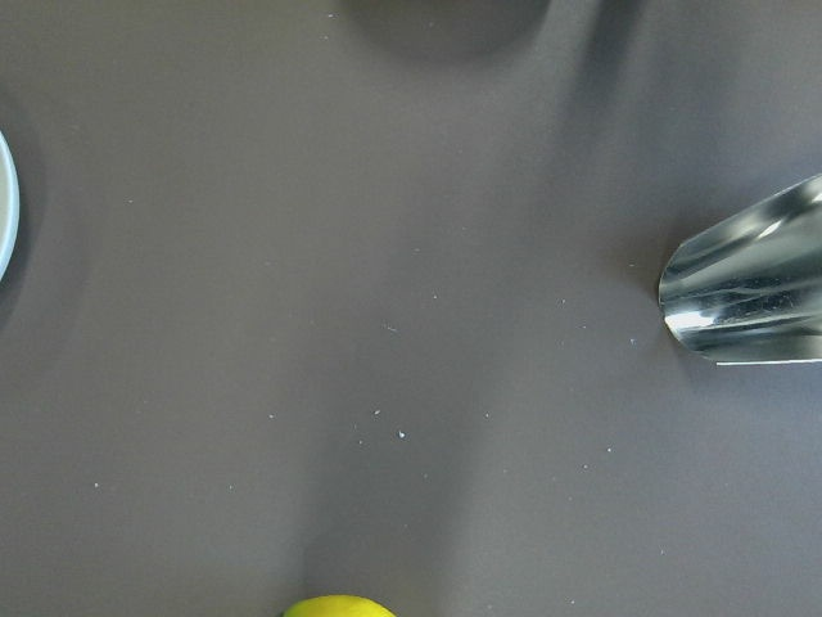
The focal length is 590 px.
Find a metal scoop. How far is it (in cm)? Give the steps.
Position in the image: (752, 289)
Edges: (739, 211), (739, 364)
Size in the image = 364 − 211 = 153 px
Real size ≈ 8.4 cm
Distance = focal length × real size ÷ size in the image = 590 × 8.4 ÷ 153 = 32.4 cm
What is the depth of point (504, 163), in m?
0.357
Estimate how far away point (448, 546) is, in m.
0.344
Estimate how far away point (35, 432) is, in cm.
37.7
